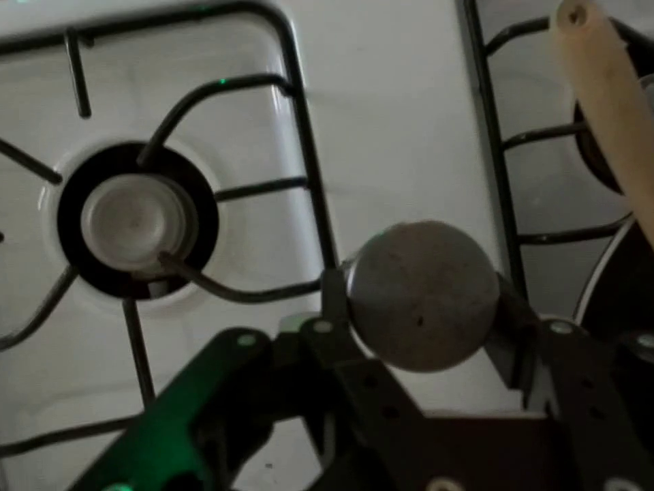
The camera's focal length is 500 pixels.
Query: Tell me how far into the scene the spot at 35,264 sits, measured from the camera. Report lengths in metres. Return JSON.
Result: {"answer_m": 0.313}
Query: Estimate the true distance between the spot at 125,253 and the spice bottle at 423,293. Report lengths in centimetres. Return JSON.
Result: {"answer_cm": 21.8}
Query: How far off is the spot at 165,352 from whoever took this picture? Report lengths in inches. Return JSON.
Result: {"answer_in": 12.6}
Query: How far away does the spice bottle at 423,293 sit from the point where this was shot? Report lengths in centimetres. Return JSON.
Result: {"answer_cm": 14.1}
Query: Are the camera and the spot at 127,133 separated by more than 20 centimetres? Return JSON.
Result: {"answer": true}
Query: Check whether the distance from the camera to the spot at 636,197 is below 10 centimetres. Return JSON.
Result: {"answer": false}
